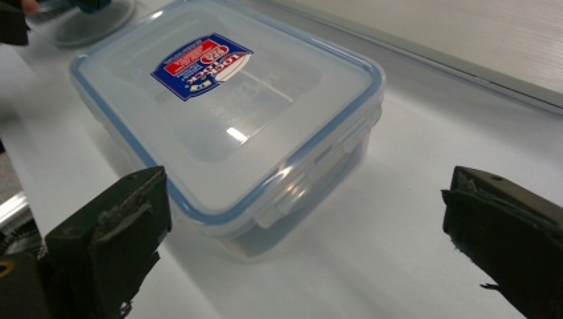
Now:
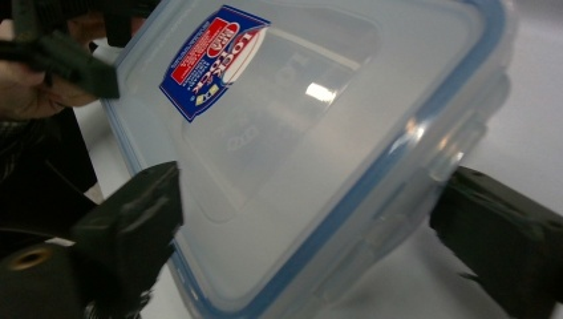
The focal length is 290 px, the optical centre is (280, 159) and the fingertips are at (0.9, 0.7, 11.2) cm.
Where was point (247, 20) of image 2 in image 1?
[235, 47]
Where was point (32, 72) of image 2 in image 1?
out of view
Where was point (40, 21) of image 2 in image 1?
out of view
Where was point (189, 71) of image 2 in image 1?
[182, 68]
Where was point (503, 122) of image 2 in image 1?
[379, 142]
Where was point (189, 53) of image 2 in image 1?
[182, 57]
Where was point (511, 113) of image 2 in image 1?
[384, 138]
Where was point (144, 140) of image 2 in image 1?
[128, 112]
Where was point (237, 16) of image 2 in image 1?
[226, 42]
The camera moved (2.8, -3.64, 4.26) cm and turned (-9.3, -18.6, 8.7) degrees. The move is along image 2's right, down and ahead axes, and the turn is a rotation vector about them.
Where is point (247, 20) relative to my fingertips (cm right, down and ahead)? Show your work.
In image 1: (235, 47)
Lens distortion: small
Corrected for the turn = (235, 47) rotated by (9.3, 18.6, -8.7) degrees = (308, -9)
Parallax in x = 308 − 247 = 61 px
Pixels from centre = 308 − 280 = 28 px
Depth = (focal length × move right − pixels from centre × move ahead) / parallax = (290 × 2.8 − 28 × 4.26) / 61 = (812 − 119.28) / 61 = 692.72 / 61 = 11.4 cm
Right of the camera = (x − centre x) × depth / focal length = (247 − 280) × 11.4 / 290 = -1.3 cm
Down from the camera = (y − centre y) × depth / focal length = (20 − 159) × 11.4 / 290 = -5.5 cm
Offset = (right, down, depth) − fingertips = (-1.3, -5.5, 11.4) − (0.9, 0.7, 11.2) = (-2.2, -6.2, 0.2) cm
Between the fingers? no
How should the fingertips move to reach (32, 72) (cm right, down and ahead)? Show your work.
In image 1: out of view, so can't triangulate
Depth ≈ 19.3 cm
Right of the camera ≈ -16.7 cm
Down from the camera ≈ -5.8 cm
Offset = (right, down, depth) − fingertips = (-16.7, -5.8, 19.3) − (0.9, 0.7, 11.2) = (-17.6, -6.5, 8.1) cm
Between the fingers? no
